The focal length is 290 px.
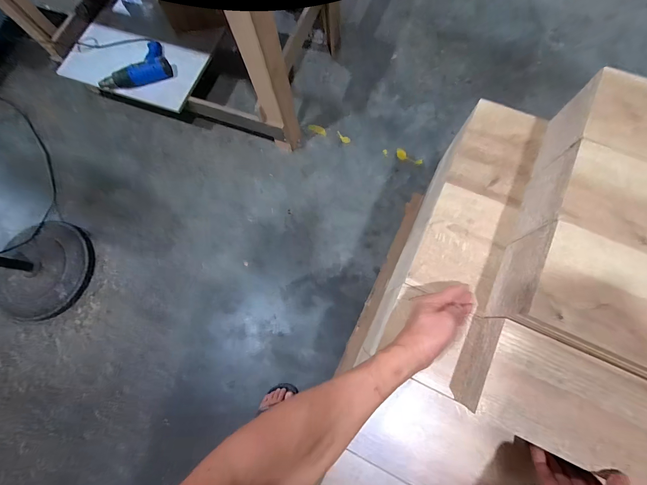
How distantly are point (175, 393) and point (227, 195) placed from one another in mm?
822

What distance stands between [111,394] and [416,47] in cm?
204.8

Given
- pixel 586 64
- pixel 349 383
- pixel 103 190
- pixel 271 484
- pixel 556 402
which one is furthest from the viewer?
pixel 586 64

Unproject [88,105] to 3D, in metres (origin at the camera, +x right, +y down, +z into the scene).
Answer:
(-1.082, -0.633, 1.356)

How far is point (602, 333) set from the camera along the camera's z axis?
0.339 metres

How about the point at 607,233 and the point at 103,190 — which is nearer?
the point at 607,233

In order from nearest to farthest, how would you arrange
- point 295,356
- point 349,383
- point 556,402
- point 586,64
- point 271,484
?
point 271,484 → point 349,383 → point 556,402 → point 295,356 → point 586,64

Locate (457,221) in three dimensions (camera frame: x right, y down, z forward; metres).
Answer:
(0.233, -0.037, 0.511)

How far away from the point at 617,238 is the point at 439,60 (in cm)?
141.1

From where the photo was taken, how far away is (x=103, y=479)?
1.079 metres

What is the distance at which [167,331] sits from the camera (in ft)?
3.887

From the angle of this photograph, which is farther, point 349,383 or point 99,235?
point 99,235

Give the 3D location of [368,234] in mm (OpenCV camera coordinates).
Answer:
(183, -32, 1186)

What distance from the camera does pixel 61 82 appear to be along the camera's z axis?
4.356 feet

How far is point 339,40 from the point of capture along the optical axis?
4.549 feet

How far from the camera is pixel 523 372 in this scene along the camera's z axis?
381mm

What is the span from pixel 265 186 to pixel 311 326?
2.019 ft

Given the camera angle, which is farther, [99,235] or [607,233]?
[99,235]

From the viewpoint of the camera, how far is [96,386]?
1146mm

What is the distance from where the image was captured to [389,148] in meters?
1.310

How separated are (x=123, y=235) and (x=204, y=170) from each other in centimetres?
43.2

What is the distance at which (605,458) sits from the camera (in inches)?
13.94

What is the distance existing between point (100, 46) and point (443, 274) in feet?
5.549
